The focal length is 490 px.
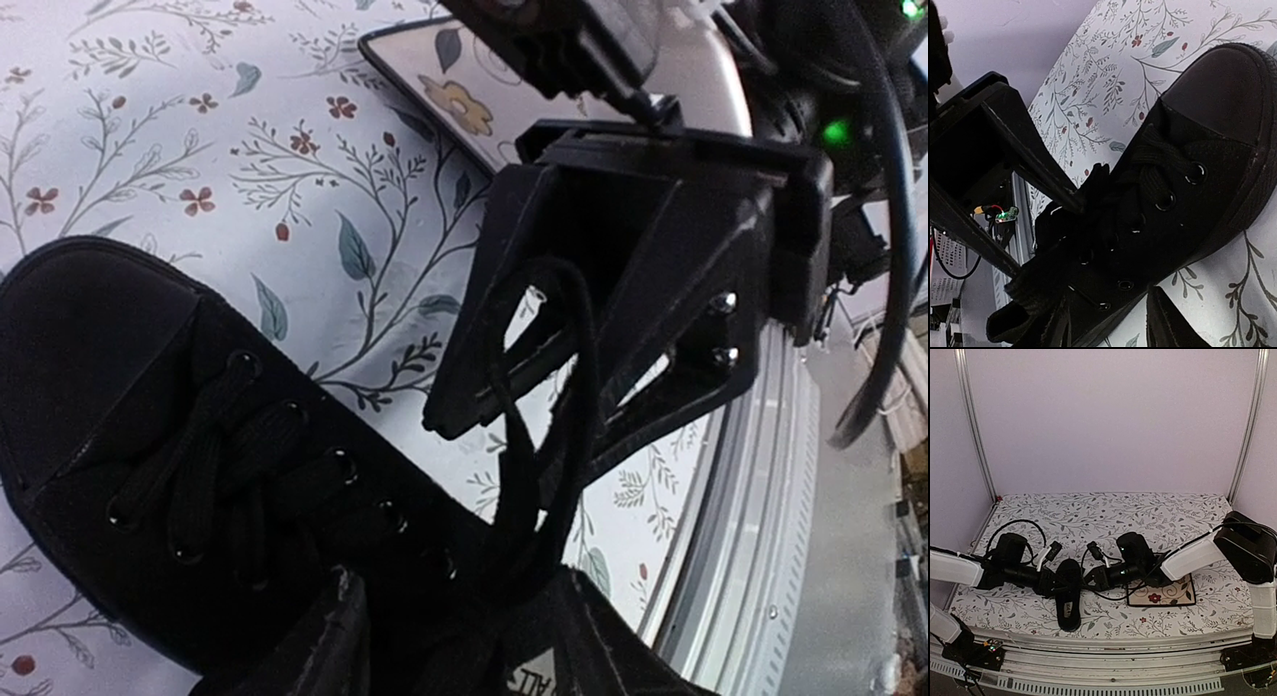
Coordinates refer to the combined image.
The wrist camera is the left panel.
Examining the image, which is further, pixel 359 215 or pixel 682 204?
pixel 359 215

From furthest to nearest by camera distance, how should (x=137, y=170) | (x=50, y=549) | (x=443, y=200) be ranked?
(x=443, y=200) > (x=137, y=170) > (x=50, y=549)

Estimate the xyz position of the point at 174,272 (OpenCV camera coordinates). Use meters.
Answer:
(-0.075, -0.018, 0.114)

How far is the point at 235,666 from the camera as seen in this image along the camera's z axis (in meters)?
0.09

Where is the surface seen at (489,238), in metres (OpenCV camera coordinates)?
(0.008, -0.029, 0.136)

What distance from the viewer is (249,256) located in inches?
6.60

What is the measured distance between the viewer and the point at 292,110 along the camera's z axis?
0.665ft

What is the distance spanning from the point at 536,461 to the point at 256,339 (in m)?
0.07

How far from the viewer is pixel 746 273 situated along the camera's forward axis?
99 mm

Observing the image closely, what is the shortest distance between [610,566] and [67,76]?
1.070 feet

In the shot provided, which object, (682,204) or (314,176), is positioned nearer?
(682,204)

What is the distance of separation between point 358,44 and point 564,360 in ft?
0.71

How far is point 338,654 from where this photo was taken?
0.07m

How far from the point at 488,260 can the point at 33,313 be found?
12.1cm

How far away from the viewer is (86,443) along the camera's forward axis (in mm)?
89

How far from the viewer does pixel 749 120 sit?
128 millimetres

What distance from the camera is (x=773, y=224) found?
102 millimetres
